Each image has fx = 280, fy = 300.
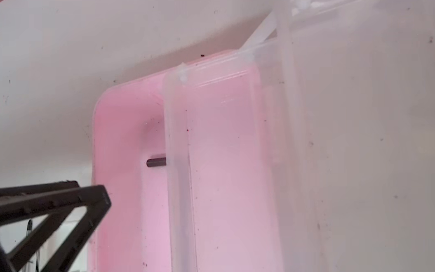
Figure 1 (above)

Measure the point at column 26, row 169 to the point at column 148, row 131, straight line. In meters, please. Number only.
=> 0.206
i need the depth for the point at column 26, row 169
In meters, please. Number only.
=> 0.365
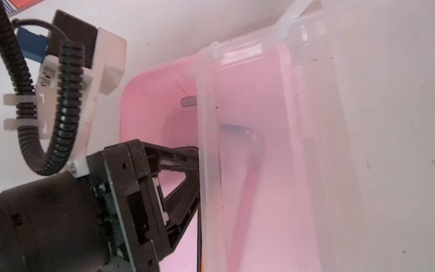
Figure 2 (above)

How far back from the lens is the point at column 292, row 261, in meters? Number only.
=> 0.234
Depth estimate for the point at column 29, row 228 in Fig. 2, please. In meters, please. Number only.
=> 0.117
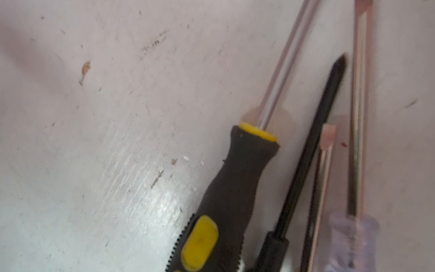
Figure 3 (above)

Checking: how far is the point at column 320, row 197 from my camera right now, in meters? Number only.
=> 0.108
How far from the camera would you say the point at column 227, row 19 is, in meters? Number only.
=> 0.109
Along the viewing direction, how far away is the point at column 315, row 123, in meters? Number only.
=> 0.105
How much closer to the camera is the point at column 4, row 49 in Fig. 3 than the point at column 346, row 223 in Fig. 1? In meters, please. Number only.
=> 0.103
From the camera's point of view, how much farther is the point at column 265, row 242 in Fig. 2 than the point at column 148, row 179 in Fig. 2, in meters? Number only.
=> 0.101
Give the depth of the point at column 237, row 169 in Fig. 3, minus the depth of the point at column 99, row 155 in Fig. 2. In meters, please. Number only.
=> -0.028
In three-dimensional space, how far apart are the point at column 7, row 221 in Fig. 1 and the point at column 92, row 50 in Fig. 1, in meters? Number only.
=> 0.301
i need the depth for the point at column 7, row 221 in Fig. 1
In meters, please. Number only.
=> 0.116
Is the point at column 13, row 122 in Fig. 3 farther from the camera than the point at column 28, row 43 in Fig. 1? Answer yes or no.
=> No.
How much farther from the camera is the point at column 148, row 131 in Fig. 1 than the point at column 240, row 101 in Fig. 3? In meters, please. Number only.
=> 0.195
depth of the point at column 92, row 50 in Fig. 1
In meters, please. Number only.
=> 0.367
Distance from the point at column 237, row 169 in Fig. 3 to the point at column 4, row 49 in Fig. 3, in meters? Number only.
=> 0.126
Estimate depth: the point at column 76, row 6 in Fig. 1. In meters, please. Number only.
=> 0.398
